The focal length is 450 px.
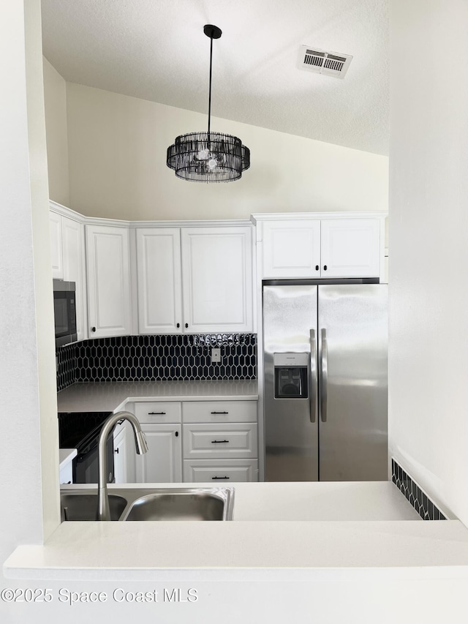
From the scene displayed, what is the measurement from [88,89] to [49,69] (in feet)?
1.30

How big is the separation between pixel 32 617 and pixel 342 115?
10.6ft

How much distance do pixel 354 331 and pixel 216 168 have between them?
1438 millimetres

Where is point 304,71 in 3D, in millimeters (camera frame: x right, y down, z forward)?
(420, -1431, 2668)

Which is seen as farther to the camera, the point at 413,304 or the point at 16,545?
the point at 413,304

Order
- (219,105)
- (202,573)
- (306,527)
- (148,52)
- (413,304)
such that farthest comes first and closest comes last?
(219,105)
(148,52)
(413,304)
(306,527)
(202,573)

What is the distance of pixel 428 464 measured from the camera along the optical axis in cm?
104

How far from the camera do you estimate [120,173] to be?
153 inches

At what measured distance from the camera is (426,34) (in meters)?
1.05

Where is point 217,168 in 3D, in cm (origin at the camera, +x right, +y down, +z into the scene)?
(-10, -84, 263)

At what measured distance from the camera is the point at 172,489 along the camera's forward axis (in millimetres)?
1454

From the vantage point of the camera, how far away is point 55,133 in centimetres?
363

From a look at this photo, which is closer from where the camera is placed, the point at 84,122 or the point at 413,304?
the point at 413,304

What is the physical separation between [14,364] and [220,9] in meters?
2.18

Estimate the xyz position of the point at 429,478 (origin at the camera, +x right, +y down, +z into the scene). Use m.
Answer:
(0.45, 0.39, 1.04)

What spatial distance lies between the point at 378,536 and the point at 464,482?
0.20m

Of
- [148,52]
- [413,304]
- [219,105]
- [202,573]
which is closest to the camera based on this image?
[202,573]

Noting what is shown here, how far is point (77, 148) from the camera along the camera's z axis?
3881mm

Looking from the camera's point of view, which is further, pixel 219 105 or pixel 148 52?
pixel 219 105

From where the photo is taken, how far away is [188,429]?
3354 mm

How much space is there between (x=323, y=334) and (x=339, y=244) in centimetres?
67

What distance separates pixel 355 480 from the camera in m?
3.14

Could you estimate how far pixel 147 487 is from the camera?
1.47 m
